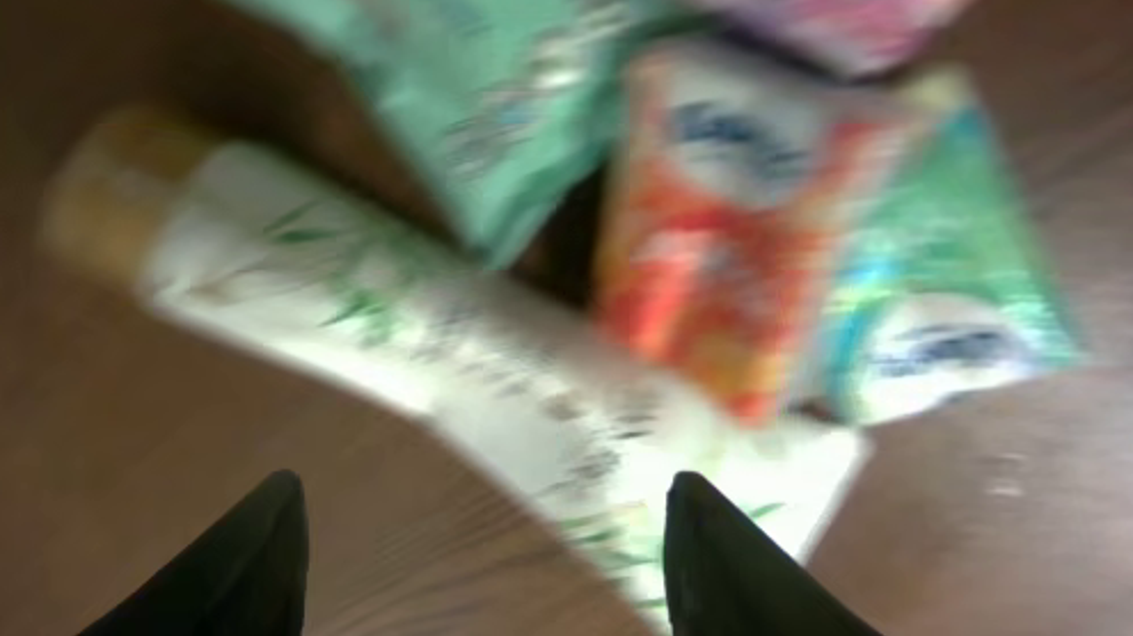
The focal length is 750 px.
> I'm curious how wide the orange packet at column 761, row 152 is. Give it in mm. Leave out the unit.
50
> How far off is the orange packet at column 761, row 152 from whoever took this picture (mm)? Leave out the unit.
143
